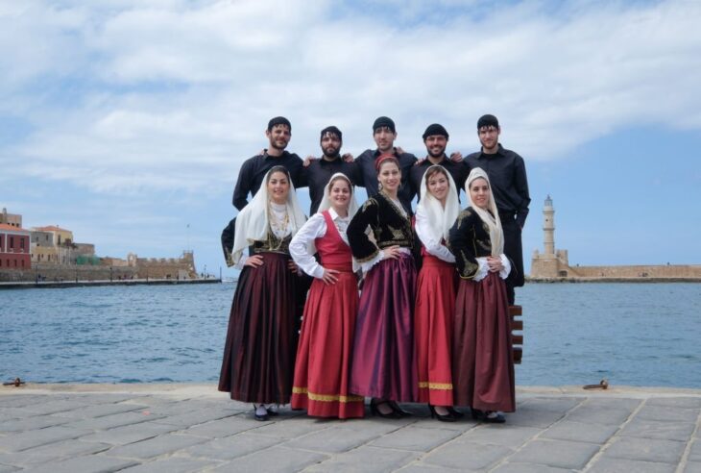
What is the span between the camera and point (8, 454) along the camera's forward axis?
3.31 m

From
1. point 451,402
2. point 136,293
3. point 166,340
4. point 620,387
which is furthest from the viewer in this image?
point 136,293

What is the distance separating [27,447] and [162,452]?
2.35ft

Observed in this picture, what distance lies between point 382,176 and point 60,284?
65.8 meters

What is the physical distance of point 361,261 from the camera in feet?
14.0

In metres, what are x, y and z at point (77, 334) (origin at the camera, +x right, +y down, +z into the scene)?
(-10.31, 3.68, 25.61)

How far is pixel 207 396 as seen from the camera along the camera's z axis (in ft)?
16.7

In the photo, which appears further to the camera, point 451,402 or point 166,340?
point 166,340

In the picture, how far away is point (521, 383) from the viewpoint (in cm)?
1409

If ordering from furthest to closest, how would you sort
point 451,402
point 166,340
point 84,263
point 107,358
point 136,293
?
point 84,263 → point 136,293 → point 166,340 → point 107,358 → point 451,402

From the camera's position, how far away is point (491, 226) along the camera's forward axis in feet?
13.9

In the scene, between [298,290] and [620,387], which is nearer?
[298,290]

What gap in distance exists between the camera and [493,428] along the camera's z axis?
12.7 feet

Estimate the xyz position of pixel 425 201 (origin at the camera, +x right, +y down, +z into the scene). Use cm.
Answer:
(48, -23, 436)

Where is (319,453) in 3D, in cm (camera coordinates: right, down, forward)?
(-15, 106, 331)

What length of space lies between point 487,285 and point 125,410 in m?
2.49

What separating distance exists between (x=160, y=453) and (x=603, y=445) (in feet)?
7.20

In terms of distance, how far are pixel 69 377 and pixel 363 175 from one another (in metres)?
12.3

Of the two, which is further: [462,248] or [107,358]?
[107,358]

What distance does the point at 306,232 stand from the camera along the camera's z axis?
4.31m

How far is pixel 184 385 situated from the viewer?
19.1ft

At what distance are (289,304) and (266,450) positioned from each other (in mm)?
1245

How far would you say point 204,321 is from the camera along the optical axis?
3114 cm
